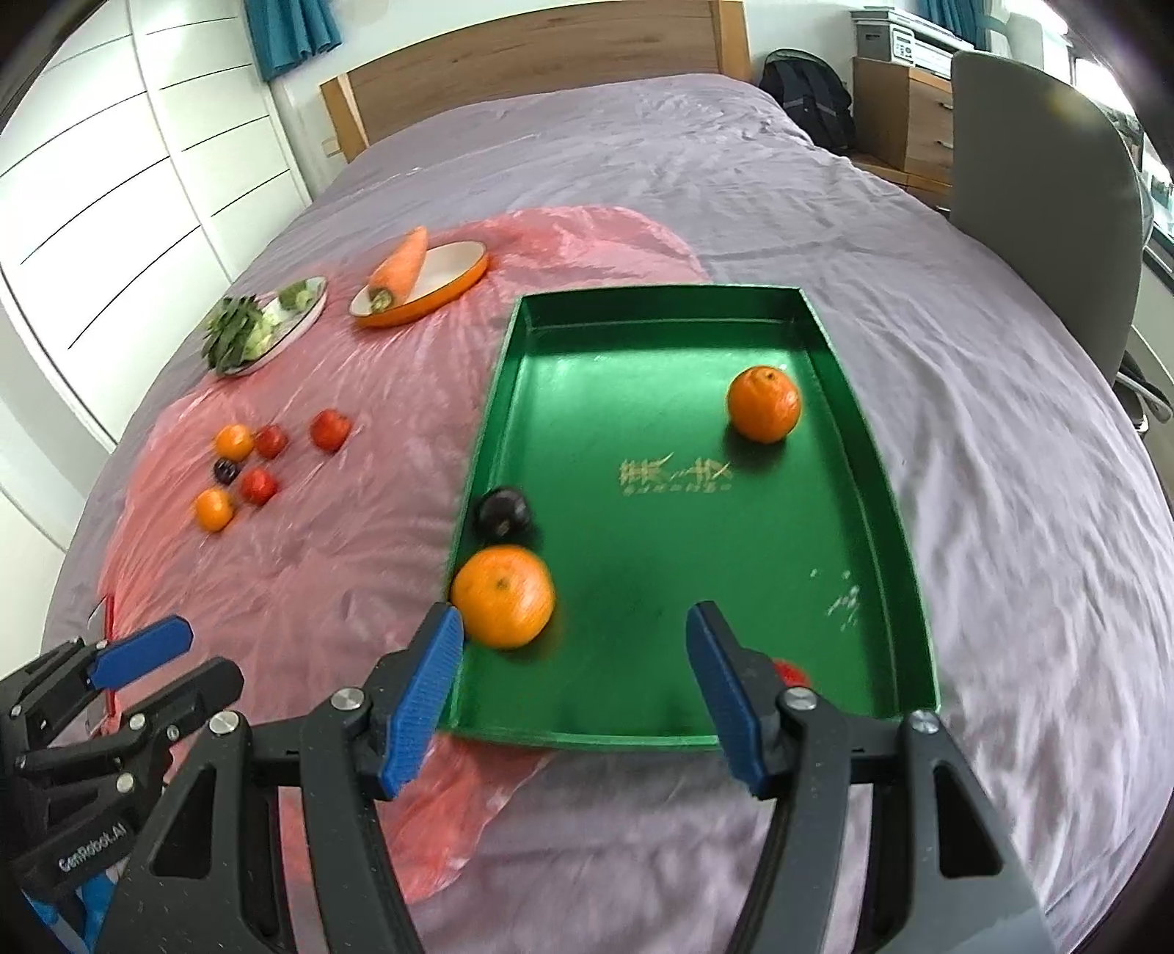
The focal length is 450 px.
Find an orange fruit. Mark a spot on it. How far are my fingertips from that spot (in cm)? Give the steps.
Where the fingertips would meet: pixel (577, 617), depth ≈ 12.9 cm
Orange fruit: pixel (503, 594), depth ≈ 18.1 cm
Forward = object depth - fingertip depth = 18.1 - 12.9 = 5.2 cm
Right of the fingertips ≈ -3.0 cm
Down from the fingertips ≈ 0.5 cm
Distance = √(forward² + right² + down²) = √(5.2² + (-3.0)² + 0.5²) = 6.0 cm
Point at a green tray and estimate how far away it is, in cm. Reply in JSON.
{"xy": [658, 511], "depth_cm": 23.2}
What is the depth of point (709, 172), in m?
0.570
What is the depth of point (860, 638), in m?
0.174
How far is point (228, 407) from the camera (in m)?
0.389
